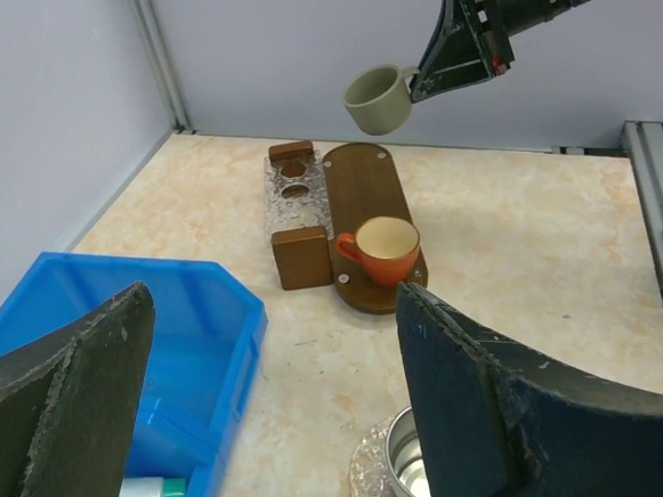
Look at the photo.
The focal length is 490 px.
Operator: 10 centimeters wide hole, the cup located at (x=381, y=247) pass or not
Yes or no?
Robot: Yes.
Operator: How do the wooden stand located at (x=364, y=190) and the blue bin located at (x=210, y=314) compare, which is closer to the camera?
Robot: The blue bin.
Operator: How far from the camera would you say the cup located at (x=381, y=247) is (cm)? No need to be exact.
Robot: 49 centimeters.
